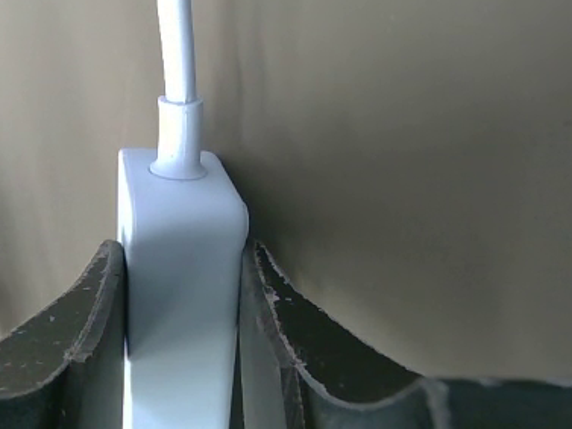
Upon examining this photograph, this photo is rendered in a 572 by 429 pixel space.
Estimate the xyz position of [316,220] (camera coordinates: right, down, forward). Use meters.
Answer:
(0.007, 0.001, 0.144)

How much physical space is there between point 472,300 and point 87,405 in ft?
0.270

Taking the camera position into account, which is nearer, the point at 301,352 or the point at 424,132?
the point at 301,352

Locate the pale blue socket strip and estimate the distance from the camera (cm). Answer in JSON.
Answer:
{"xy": [179, 352], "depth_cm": 13.5}

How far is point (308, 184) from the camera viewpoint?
0.143m

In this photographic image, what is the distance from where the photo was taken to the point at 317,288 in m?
0.150

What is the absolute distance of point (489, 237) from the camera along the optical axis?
4.58 inches

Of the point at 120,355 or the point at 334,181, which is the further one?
the point at 334,181

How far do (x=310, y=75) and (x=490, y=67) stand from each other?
0.041 metres

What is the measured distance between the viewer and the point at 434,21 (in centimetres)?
11.2

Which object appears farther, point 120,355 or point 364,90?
point 364,90

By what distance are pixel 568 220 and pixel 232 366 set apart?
79mm

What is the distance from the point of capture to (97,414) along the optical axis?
7.0cm

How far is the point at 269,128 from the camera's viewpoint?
14.7cm

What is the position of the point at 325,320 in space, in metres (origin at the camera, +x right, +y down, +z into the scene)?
(0.006, 0.017, 0.097)

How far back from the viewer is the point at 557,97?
102 mm

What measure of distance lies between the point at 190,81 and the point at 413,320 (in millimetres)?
71

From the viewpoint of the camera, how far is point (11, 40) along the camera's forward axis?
0.778 feet
